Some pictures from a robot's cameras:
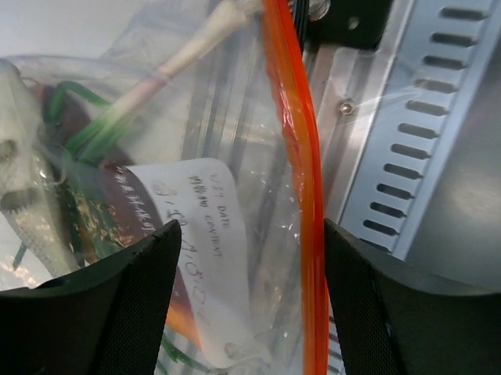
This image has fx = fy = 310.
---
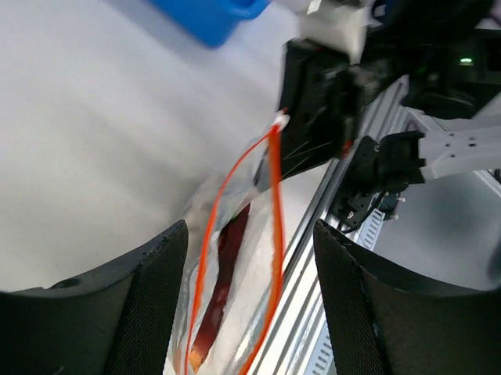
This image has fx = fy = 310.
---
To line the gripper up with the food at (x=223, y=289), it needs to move 0.036 meters left.
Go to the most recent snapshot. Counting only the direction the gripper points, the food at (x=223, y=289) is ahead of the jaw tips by 0.074 meters.
